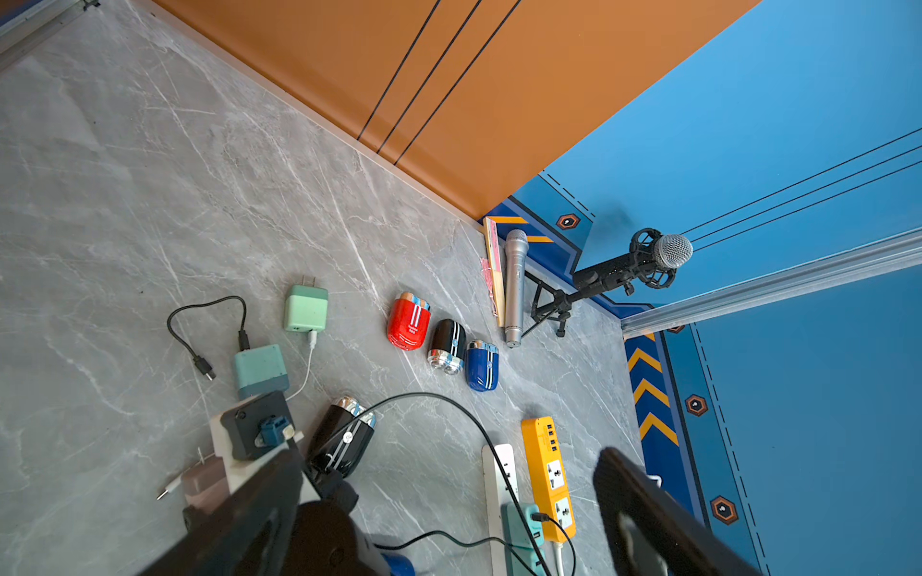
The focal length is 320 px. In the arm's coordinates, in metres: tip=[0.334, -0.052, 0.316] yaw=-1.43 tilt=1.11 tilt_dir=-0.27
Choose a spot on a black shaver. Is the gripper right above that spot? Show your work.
Black shaver: pixel (345, 439)
Where the gripper would land: (252, 469)
Gap right in the picture ≈ 0.074 m
Gap up in the picture ≈ 0.025 m
Picture right, in the arm's axes = (cos(yaw), sin(yaw)) = (cos(-1.43), sin(-1.43)) = (0.140, -0.990)
Picture up, in the arm's axes = (-sin(yaw), cos(yaw)) = (0.990, 0.140)
Move = gap right × picture right + gap up × picture up = 0.074 × (0.140, -0.990) + 0.025 × (0.990, 0.140) = (0.035, -0.070) m
Target = tip + move = (0.334, -0.052) + (0.035, -0.070) = (0.369, -0.122) m
Length of the move = √(0.035² + (-0.070)²) = 0.078 m
Lined up (within 0.02 m)? 0.078 ≥ 0.02, so no
